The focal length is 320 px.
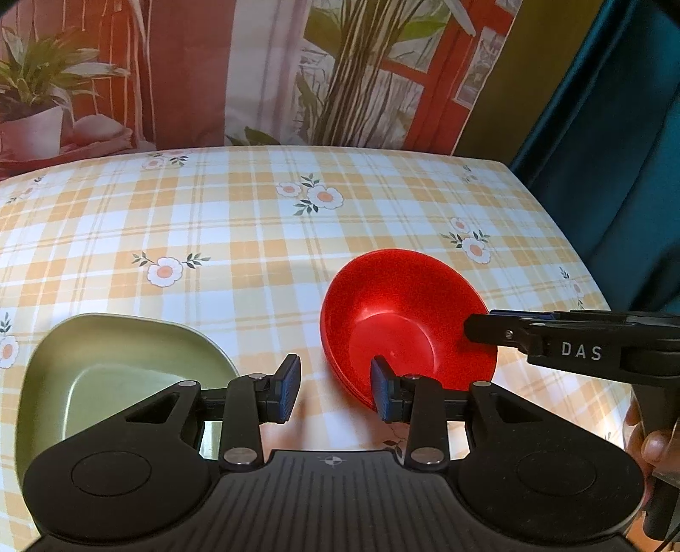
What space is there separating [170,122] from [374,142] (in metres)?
0.293

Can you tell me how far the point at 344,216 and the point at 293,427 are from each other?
0.190 metres

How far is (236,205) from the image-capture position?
0.271m

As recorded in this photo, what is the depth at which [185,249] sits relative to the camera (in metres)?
0.231

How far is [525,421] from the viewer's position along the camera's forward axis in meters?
0.069

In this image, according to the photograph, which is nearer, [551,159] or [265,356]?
[265,356]

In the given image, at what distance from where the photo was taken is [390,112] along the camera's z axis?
0.397 metres

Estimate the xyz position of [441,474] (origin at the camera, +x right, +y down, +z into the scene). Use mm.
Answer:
(22, 39, 55)

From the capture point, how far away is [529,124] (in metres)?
0.497

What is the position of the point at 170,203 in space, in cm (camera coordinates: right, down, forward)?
(-14.8, -7.6, 25.6)

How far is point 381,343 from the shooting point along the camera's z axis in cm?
20.7

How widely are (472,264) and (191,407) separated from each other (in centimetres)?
28.2

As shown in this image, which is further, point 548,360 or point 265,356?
point 265,356

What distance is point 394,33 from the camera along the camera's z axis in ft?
0.979

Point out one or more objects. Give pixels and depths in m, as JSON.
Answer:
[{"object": "green dish", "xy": [115, 365], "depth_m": 0.150}]

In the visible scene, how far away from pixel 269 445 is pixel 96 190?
291mm

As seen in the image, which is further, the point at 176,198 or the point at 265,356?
the point at 176,198

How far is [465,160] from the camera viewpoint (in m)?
0.443
